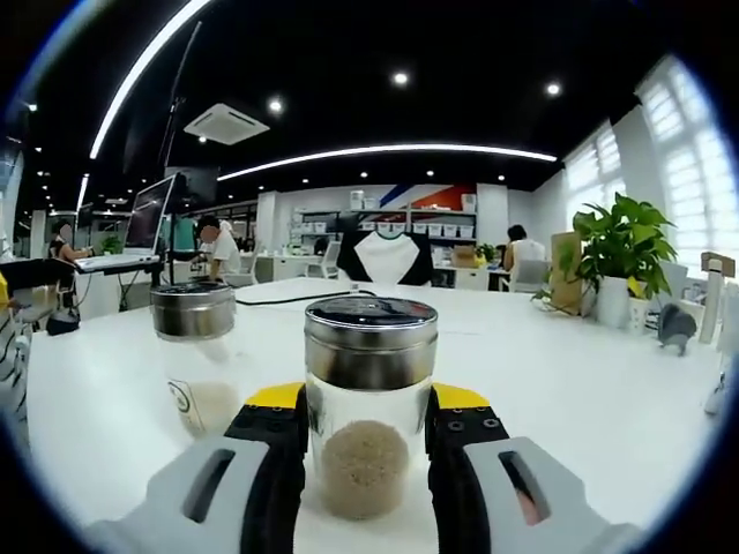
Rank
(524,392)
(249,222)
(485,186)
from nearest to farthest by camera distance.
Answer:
(524,392), (485,186), (249,222)

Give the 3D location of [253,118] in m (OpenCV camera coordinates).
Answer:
(-1.409, -1.951, 2.305)

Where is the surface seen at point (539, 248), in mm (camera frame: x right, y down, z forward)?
(1862, -295, 2147)

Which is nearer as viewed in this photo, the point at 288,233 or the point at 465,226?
the point at 465,226

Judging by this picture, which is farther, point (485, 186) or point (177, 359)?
point (485, 186)

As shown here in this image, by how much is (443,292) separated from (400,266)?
1.041ft

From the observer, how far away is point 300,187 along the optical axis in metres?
5.643

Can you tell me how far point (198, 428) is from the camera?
3.88 inches

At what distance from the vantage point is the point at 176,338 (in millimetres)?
94

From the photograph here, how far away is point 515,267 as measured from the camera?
2.237m

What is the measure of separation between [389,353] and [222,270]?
2476 millimetres

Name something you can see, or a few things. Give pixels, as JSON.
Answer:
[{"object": "small glass seasoning bottle", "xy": [370, 456]}, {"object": "white table", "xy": [579, 381]}]

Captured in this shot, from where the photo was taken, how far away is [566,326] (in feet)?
1.425

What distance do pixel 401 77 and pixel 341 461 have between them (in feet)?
8.348

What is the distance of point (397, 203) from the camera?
523.5 centimetres

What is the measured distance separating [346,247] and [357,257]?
0.075 meters

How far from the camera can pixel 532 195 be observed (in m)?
4.315

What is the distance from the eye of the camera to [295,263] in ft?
11.548
